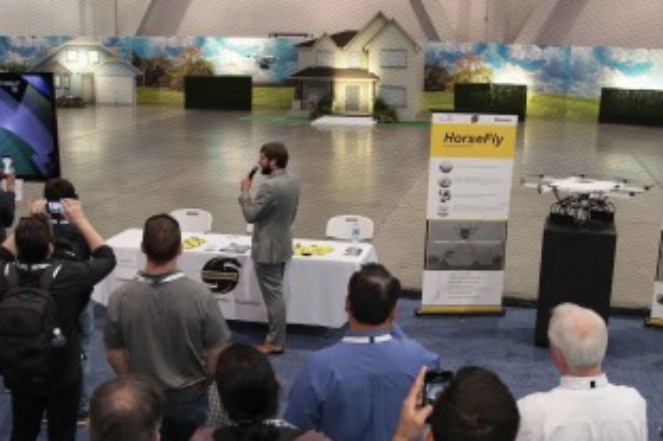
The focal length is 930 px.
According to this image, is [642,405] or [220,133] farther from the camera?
[220,133]

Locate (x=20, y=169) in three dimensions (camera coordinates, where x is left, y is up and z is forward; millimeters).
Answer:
(3347, 542, 10082)

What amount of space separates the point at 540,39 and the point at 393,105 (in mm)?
4862

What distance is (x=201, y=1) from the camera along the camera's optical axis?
30266 mm

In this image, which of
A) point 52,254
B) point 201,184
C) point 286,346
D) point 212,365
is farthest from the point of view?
point 201,184

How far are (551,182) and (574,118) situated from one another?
18918 mm

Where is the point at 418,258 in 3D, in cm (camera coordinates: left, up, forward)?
(-105, -46, 1114)

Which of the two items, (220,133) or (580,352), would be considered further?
(220,133)

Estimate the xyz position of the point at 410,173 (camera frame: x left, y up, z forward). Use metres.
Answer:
(-1.46, 0.86, 17.40)

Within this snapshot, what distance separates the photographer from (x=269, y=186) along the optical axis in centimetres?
764

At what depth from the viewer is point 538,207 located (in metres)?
14.6

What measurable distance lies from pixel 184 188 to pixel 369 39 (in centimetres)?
1297

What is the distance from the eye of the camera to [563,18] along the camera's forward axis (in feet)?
91.1

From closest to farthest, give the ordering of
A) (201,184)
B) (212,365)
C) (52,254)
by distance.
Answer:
1. (212,365)
2. (52,254)
3. (201,184)

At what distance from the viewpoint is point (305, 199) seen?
14.6 metres

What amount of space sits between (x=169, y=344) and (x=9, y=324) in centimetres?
80

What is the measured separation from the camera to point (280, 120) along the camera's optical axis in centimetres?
2679

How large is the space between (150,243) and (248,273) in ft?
14.0

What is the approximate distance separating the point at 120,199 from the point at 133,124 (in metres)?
10.7

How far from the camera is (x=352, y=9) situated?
29.1 m

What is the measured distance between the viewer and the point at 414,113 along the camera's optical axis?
27.0 metres

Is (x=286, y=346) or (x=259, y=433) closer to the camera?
(x=259, y=433)

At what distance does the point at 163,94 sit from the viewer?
2971 cm
